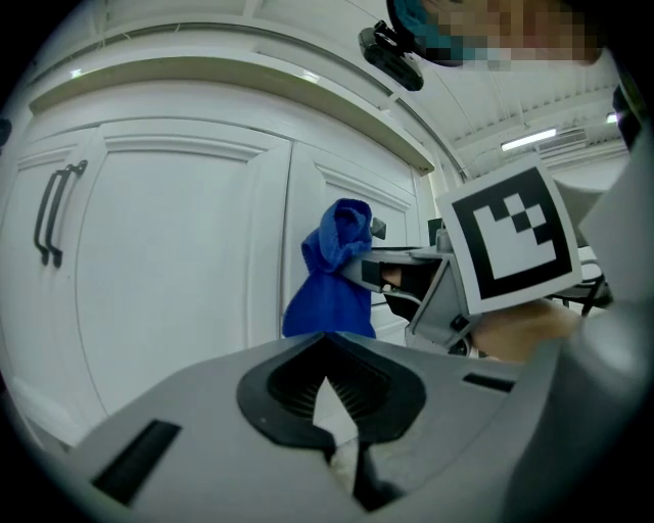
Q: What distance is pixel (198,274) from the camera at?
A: 127 mm.
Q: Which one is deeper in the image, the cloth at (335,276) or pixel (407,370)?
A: The cloth at (335,276).
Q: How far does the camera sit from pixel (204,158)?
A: 129 mm.
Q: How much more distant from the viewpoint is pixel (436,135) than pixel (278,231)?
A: 1565 mm.
